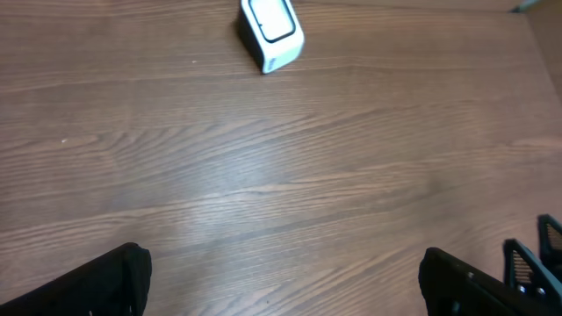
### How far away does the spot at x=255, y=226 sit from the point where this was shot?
475 millimeters

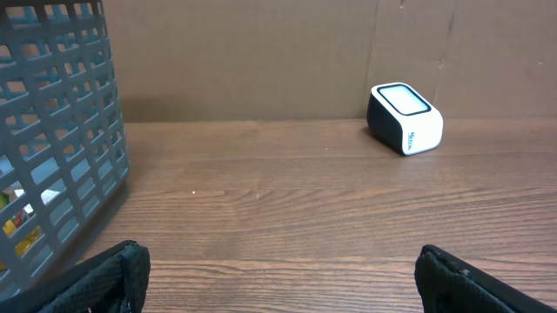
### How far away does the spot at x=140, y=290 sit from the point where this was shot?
96 millimeters

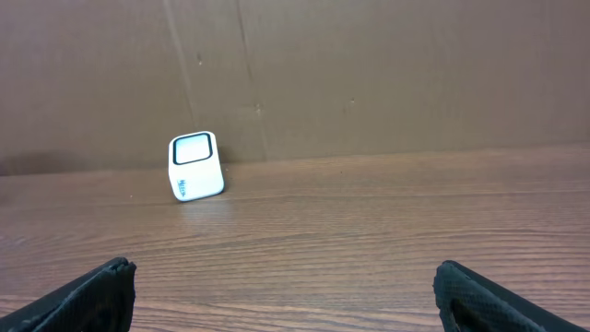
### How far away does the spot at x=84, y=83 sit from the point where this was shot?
665 millimeters

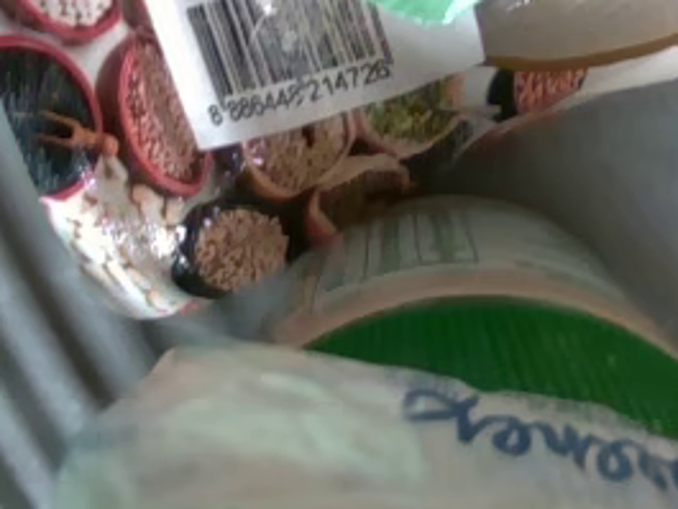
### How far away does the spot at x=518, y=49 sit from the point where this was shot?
103 millimeters

